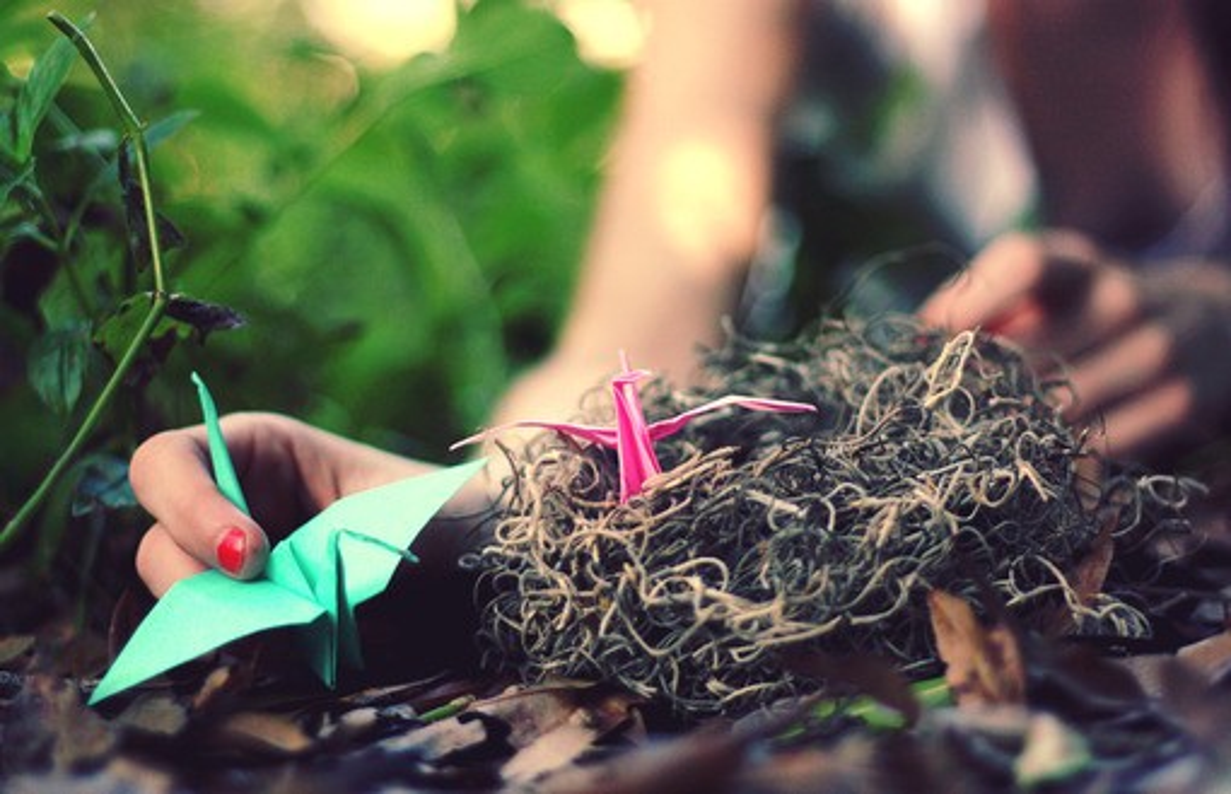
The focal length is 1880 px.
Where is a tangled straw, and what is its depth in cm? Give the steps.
Position in the image: (800, 520)
Edge pixels: (486, 602), (1176, 481)
Apparent size = √((1176 − 486)² + (602 − 481)²) = 701 px
Real size ≈ 19.0 cm
Depth = focal length × real size / apparent size = 1880 × 19.0 / 701 = 51.0 cm
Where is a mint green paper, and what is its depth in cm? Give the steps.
Position in the image: (293, 585)
Edge pixels: (90, 701), (481, 464)
Apparent size = √((481 − 90)² + (701 − 464)²) = 457 px
Real size ≈ 12.2 cm
Depth = focal length × real size / apparent size = 1880 × 12.2 / 457 = 50.2 cm
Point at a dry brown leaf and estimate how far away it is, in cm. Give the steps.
Position in the image: (556, 708)
Edge pixels: (474, 710), (636, 701)
Apparent size = √((636 − 474)² + (710 − 701)²) = 162 px
Real size ≈ 4.3 cm
Depth = focal length × real size / apparent size = 1880 × 4.3 / 162 = 49.9 cm
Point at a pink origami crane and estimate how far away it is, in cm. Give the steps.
Position in the image: (636, 425)
Edge pixels: (457, 445), (814, 406)
Apparent size = √((814 − 457)² + (445 − 406)²) = 359 px
Real size ≈ 9.8 cm
Depth = focal length × real size / apparent size = 1880 × 9.8 / 359 = 51.3 cm
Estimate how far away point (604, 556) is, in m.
0.51
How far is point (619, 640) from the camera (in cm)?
49.9
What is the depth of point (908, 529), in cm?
50.1
